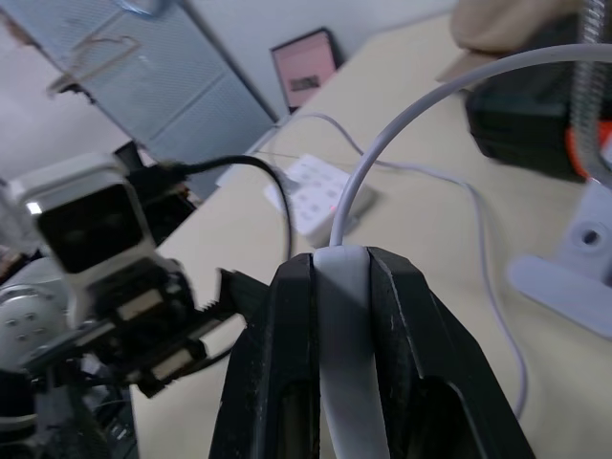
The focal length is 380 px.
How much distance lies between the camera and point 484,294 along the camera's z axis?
258 millimetres

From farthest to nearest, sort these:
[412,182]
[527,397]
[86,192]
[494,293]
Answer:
[412,182]
[494,293]
[527,397]
[86,192]

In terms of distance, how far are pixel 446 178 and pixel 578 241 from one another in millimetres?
147

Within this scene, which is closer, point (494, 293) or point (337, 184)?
point (494, 293)

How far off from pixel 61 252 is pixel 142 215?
3.7cm

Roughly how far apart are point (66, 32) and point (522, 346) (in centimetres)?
128.3

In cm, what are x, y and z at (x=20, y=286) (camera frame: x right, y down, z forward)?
(-18.4, 3.8, 24.5)

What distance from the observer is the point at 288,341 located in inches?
2.45

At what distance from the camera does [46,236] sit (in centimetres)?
15.4

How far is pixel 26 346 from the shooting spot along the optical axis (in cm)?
24.0

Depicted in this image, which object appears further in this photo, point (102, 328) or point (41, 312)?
point (41, 312)

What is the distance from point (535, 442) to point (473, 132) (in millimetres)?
224

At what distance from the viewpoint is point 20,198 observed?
14.9 centimetres

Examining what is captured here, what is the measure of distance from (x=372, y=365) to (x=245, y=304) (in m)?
0.104

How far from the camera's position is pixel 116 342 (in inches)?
7.03

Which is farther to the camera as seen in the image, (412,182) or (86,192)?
(412,182)

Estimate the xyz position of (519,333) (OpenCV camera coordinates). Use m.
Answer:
(0.134, 0.064, 0.228)

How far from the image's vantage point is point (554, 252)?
0.241 meters

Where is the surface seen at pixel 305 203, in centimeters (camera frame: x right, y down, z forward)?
(0.5, -2.9, 42.2)

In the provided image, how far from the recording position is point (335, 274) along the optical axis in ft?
0.287

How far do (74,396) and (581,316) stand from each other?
0.260 m

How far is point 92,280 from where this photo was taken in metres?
0.174

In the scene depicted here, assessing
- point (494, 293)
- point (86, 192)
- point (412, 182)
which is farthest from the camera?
point (412, 182)
